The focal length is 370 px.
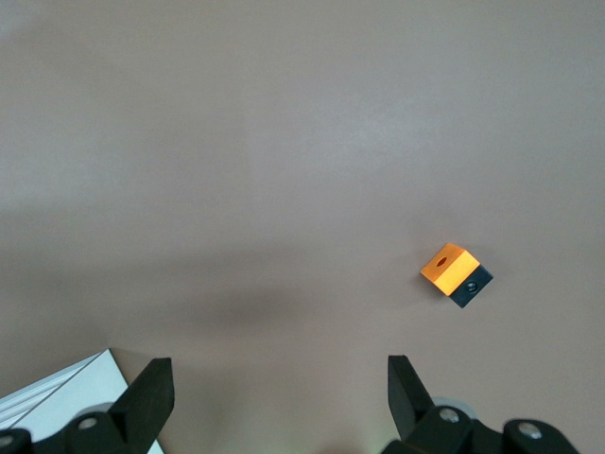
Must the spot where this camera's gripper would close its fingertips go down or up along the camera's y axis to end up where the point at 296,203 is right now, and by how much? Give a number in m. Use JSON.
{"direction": "up", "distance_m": 0.102}

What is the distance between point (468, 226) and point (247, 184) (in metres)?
0.390

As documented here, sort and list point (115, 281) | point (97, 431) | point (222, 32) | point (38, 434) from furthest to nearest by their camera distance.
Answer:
point (115, 281), point (222, 32), point (38, 434), point (97, 431)

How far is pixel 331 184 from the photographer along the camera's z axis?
2.059ft

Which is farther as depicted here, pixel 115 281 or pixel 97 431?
pixel 115 281

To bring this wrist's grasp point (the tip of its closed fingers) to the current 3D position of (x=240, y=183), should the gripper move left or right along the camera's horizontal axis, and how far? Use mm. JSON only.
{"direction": "left", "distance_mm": 100}

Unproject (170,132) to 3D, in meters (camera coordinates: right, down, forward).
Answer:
(-0.229, -0.163, 0.622)

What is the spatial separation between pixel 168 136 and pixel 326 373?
0.507 meters

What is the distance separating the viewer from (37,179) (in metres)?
0.636

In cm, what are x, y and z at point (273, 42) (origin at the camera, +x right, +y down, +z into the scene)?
(-5.1, -30.7, 59.9)

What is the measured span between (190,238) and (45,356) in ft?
1.186

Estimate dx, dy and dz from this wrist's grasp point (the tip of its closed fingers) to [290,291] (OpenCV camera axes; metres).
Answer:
(-0.014, 0.053, 0.491)

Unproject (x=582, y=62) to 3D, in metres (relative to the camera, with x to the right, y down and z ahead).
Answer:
(0.455, -0.271, 0.594)

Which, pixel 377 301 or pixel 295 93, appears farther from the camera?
pixel 377 301

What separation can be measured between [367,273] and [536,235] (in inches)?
11.87

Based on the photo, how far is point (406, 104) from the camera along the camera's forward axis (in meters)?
0.608

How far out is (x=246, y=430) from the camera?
69.4cm

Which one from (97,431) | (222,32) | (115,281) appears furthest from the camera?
(115,281)

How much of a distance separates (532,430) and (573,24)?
727mm

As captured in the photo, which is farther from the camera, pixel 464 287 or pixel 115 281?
pixel 115 281

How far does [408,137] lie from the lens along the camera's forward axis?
0.615 metres

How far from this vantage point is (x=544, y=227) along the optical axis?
630 mm

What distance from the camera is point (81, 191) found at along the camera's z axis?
638 mm

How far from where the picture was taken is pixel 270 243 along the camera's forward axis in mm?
643

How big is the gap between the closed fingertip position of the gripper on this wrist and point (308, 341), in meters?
0.525

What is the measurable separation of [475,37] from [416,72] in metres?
0.109

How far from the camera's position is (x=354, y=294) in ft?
2.143
